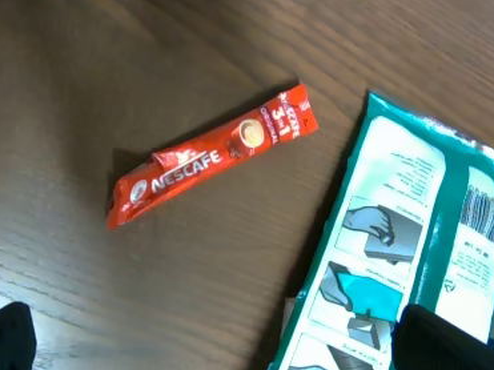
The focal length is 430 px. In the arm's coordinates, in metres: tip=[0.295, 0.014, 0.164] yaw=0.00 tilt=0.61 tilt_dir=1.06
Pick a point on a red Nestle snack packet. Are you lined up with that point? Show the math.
Red Nestle snack packet: pixel (179, 167)
Spot straight below the gripper: (113, 249)
Gap right in the picture ≈ 0.036 m
Gap up in the picture ≈ 0.050 m
Picture right, in the arm's axes = (cos(yaw), sin(yaw)) = (cos(0.00), sin(0.00)) = (1.000, 0.000)
Picture up, in the arm's axes = (-sin(yaw), cos(yaw)) = (0.000, 1.000)
Move = gap right × picture right + gap up × picture up = 0.036 × (1.000, 0.000) + 0.050 × (0.000, 1.000) = (0.036, 0.050) m
Target = tip + move = (0.295, 0.014) + (0.036, 0.050) = (0.331, 0.064) m
Distance to move = √(0.036² + 0.050²) = 0.062 m
Lined up (within 0.02 m)? 0.062 ≥ 0.02, so no
